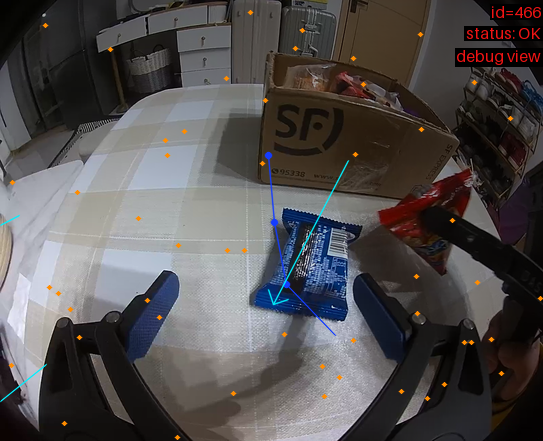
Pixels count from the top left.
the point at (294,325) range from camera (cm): 16
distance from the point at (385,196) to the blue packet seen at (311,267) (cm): 16
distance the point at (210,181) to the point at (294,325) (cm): 19
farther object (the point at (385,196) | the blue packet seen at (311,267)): point at (385,196)
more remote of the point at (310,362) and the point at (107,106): point at (107,106)
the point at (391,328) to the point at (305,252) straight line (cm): 11
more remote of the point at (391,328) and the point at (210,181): point at (210,181)
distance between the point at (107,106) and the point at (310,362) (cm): 238
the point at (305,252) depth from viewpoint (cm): 17
